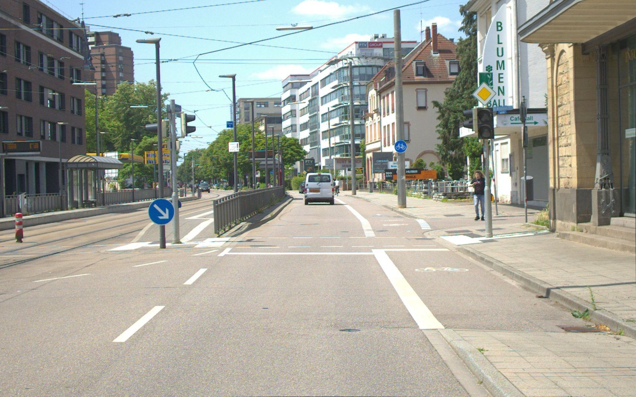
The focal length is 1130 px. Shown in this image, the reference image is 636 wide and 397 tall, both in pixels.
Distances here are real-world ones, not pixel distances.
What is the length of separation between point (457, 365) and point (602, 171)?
1553cm

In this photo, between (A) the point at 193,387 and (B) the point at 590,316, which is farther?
(B) the point at 590,316

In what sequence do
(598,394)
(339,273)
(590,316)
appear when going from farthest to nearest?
(339,273) → (590,316) → (598,394)

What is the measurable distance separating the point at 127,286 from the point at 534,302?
19.7 feet

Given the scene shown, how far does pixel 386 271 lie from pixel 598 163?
682 cm

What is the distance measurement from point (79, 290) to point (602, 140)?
1253 centimetres

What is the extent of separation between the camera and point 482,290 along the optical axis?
16.4 meters

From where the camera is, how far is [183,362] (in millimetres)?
9604

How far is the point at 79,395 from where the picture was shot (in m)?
8.05

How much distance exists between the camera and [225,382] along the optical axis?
8543mm

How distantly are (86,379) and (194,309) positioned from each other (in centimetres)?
490

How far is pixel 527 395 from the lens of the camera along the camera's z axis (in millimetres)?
7652

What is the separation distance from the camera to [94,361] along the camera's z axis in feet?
31.1

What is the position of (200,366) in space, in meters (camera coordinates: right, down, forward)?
(-0.95, 1.39, 9.28)

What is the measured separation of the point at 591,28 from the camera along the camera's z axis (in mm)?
21378

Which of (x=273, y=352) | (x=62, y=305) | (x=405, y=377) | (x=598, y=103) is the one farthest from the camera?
(x=598, y=103)

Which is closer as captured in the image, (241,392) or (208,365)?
(241,392)

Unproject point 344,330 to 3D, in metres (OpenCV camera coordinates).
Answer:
(0.30, 1.41, 11.87)

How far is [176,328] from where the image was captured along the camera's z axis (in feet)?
38.5

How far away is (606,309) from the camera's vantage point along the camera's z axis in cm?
1304

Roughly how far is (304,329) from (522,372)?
11.8 feet

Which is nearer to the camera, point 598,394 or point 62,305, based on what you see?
point 598,394

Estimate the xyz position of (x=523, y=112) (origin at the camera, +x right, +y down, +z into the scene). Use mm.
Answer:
(7207, -2840, 39380)
